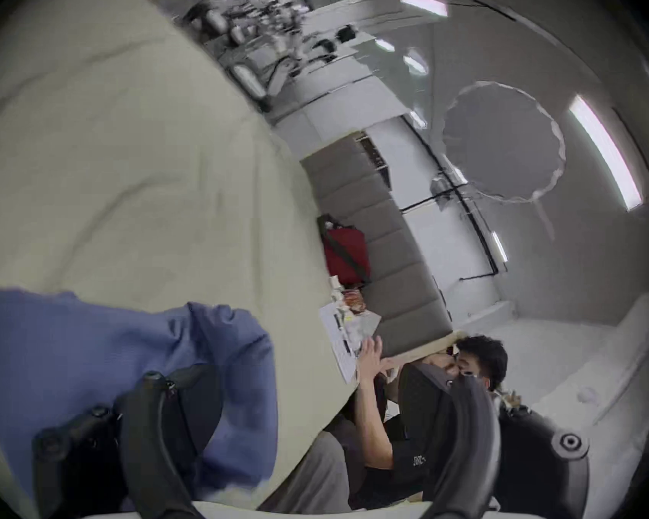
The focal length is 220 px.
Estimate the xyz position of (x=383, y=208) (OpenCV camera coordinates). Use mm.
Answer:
(263, -225, 930)

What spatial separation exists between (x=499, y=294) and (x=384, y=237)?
6967 millimetres

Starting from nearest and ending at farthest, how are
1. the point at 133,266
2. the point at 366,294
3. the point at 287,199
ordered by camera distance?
the point at 133,266 < the point at 287,199 < the point at 366,294

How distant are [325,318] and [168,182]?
473 mm

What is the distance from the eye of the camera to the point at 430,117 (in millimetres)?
6828

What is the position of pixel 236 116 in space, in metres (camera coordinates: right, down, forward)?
(-0.257, -0.436, 0.530)

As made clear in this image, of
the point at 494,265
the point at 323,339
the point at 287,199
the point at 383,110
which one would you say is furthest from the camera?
the point at 494,265

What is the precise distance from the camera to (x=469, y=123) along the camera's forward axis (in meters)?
1.00

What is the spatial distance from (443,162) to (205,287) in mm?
7566

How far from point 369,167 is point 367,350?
2.719 feet

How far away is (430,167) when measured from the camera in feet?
20.17

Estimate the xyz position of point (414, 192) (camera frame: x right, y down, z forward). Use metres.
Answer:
(2.808, -2.083, 6.198)

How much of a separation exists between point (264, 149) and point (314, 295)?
509 millimetres

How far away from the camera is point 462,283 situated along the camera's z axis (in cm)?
574.2

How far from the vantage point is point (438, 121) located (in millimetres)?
6521

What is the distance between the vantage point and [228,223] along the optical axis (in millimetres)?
325

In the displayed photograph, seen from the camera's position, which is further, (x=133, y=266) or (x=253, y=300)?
(x=253, y=300)

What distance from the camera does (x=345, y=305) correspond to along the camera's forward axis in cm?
71.8

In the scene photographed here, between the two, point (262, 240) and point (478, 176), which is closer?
point (262, 240)

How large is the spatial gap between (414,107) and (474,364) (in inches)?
378.20

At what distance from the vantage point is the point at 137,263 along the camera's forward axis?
0.497 ft

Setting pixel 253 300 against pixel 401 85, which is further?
pixel 401 85

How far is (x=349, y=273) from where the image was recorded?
782mm
